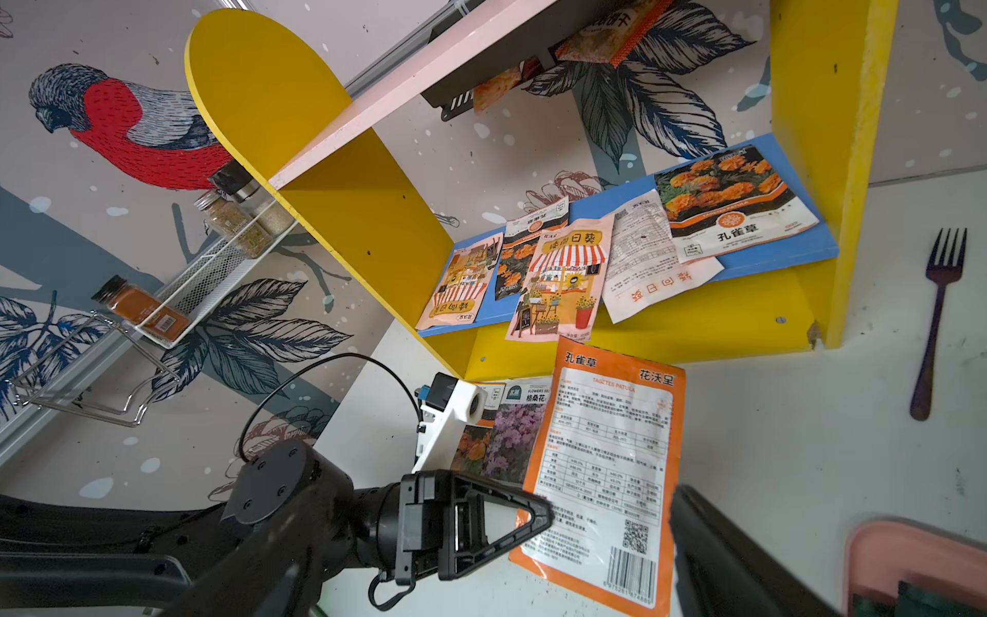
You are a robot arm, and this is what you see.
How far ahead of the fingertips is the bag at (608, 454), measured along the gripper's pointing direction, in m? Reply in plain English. The approach depth from the fingertips to the bag at (608, 454) is about 0.132 metres.
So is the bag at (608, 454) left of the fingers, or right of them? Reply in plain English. Relative to my fingers, the bag at (608, 454) is on my right.
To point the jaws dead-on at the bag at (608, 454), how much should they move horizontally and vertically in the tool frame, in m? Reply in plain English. The alignment correction needed for the bag at (608, 454) in gripper coordinates is 0.087 metres to the right and 0.130 metres down.
